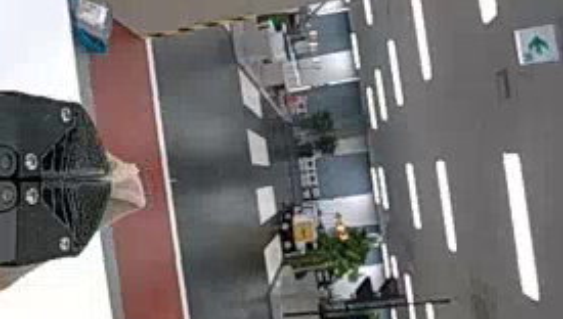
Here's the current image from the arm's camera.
[request] What's the spatial distance between the spot at pixel <314, 64> and the spot at pixel <506, 54> in metres?
[reply] 8.69 metres
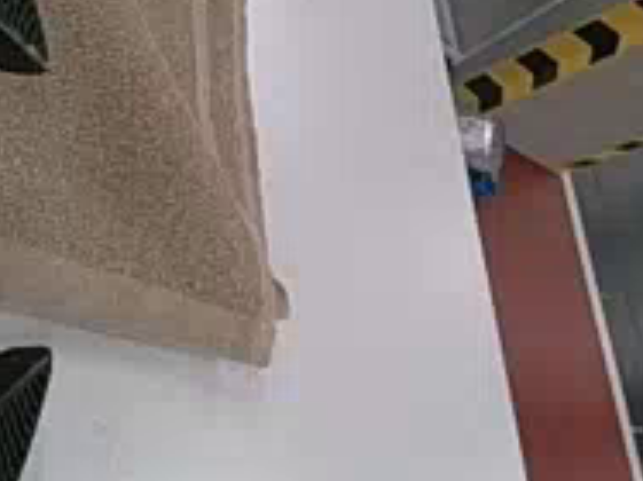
[request] What's the spatial distance between the spot at pixel <575, 56> and the spot at pixel <300, 417> in metres?
[reply] 2.11 metres
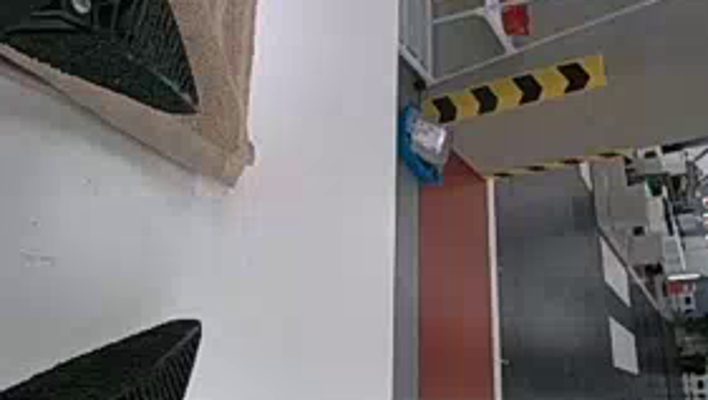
[request] What's the spatial distance between the spot at pixel <570, 51> and the spot at pixel <520, 290> in metres?
[reply] 1.72 metres
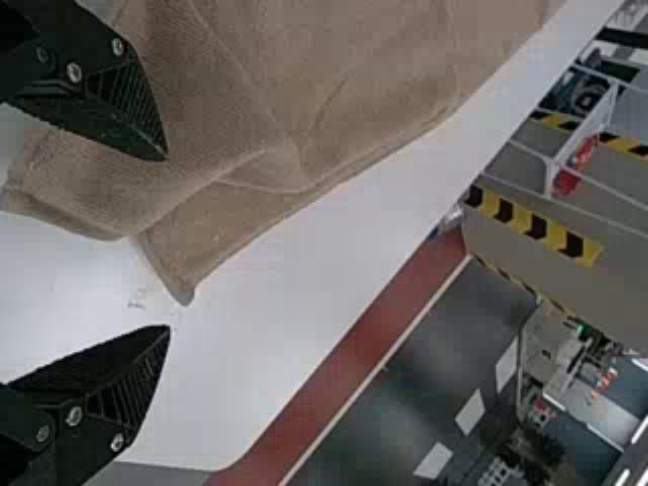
[request] What's the spatial distance between the spot at pixel <375, 270> and the spot at pixel <574, 189> in metres?
[reply] 1.87 metres
